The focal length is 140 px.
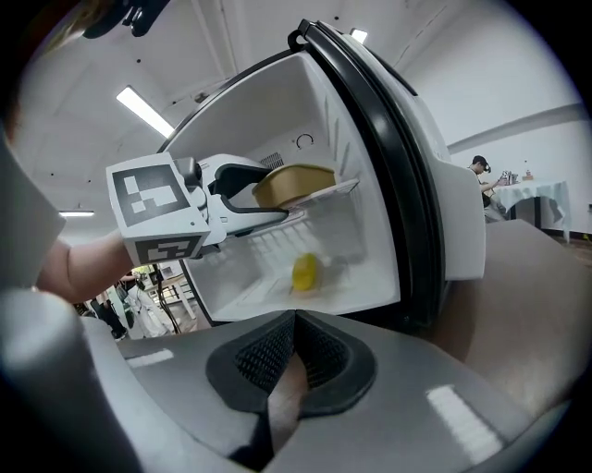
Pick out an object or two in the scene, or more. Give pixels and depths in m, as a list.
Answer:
- container (294, 184): 0.193 m

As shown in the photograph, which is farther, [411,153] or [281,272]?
[281,272]

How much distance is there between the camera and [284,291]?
30.8 centimetres

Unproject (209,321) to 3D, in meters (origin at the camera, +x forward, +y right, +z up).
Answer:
(0.285, -0.215, -0.210)

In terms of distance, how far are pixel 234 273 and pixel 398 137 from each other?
437 millimetres

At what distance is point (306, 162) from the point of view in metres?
0.358

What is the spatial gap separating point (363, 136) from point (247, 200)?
371 mm

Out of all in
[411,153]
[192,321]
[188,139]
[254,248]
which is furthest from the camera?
[192,321]

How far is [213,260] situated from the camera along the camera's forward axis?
1.075 ft

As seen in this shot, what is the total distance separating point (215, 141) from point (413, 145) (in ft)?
1.298

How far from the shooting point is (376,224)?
0.585ft

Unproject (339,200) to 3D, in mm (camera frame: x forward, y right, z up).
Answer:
(357, 115, 102)

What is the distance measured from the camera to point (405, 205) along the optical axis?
0.117 m

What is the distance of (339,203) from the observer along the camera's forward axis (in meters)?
0.358

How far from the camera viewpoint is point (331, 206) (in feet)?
1.204

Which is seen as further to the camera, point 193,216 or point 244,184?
point 244,184

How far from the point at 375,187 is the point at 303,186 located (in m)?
0.098

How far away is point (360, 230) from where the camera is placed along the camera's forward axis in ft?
0.991
